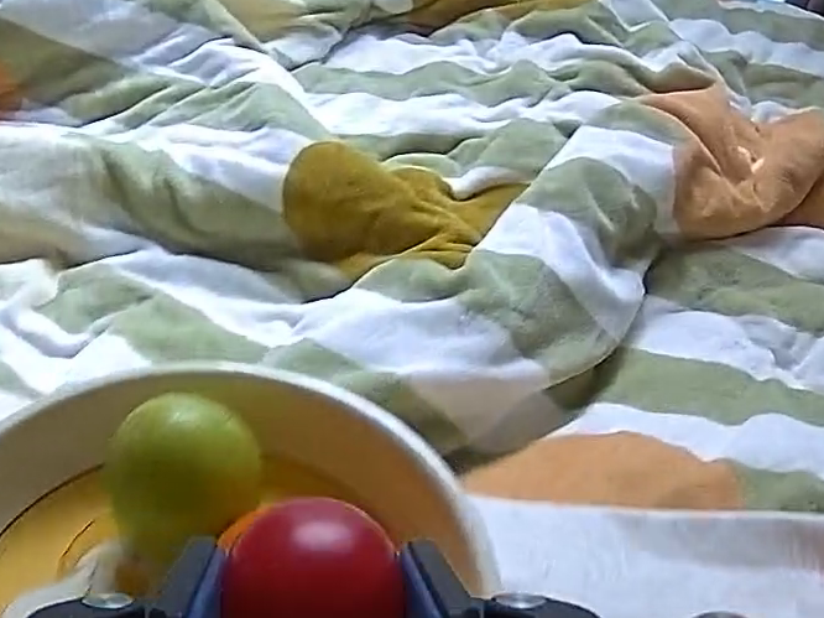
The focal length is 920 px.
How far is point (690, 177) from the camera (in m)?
0.688
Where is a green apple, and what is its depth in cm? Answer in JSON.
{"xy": [180, 471], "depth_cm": 27.7}
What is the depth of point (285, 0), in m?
0.940
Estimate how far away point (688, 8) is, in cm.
96.7
